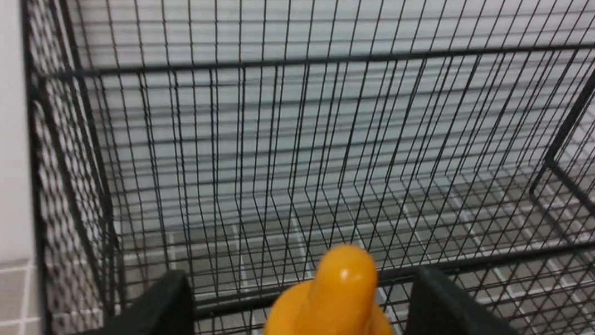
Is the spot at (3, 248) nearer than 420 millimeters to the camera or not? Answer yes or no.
Yes
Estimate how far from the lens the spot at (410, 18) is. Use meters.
0.303 meters
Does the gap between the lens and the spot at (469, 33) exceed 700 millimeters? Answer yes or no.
No
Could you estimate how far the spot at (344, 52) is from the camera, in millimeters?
306 millimeters
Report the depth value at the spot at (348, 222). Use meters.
0.403 meters
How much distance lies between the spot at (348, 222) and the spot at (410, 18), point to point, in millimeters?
169 millimeters
